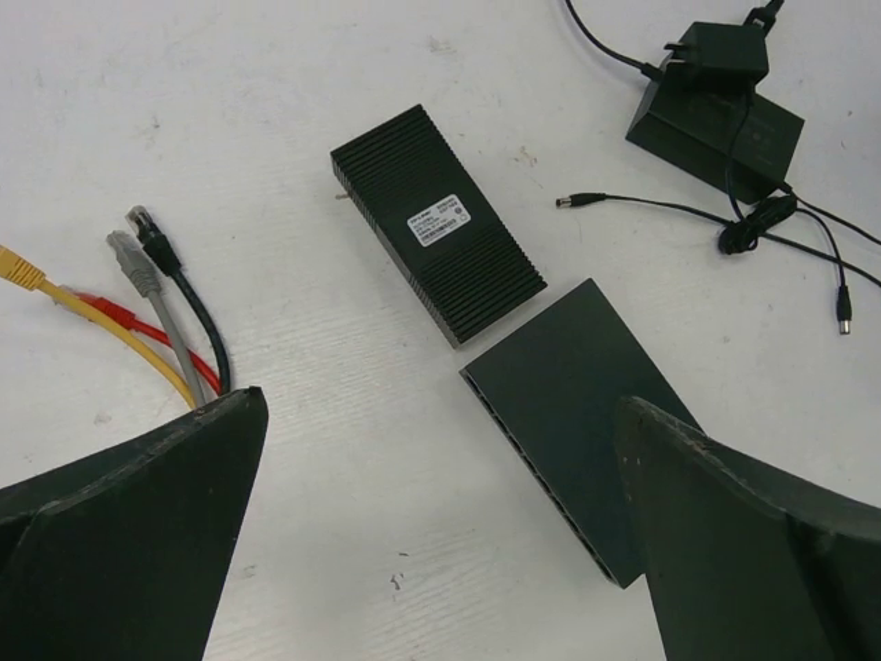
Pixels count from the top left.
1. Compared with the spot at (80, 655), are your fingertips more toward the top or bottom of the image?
The fingertips are closer to the top edge than the spot at (80, 655).
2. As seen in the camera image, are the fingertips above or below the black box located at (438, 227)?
In the camera image, the fingertips are below the black box located at (438, 227).
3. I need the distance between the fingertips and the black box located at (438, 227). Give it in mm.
That's about 228 mm.
